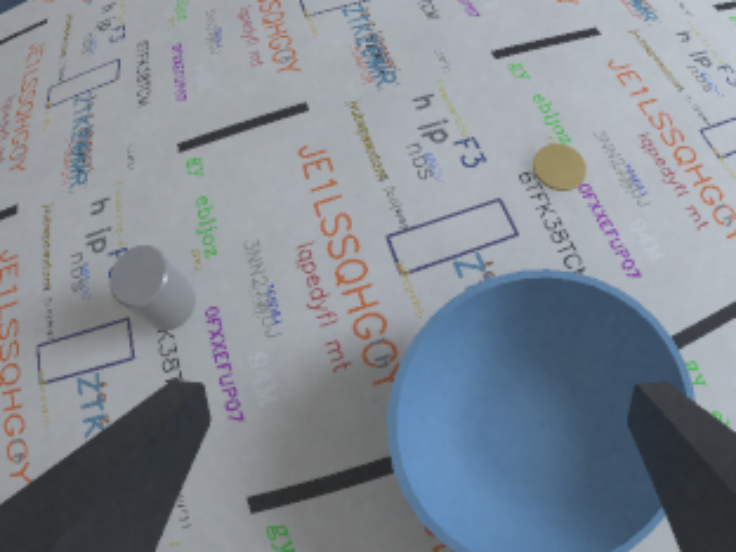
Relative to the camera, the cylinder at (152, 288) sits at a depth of nineteen centimetres.
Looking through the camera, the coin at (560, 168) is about twenty-two centimetres away.
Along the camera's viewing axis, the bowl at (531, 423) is eighteen centimetres out.
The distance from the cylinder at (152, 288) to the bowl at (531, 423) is fourteen centimetres.
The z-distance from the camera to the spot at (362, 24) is twenty-seven centimetres.
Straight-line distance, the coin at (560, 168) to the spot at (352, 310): eleven centimetres.
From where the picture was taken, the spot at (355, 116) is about twenty-five centimetres away.
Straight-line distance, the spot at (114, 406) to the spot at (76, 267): seven centimetres.
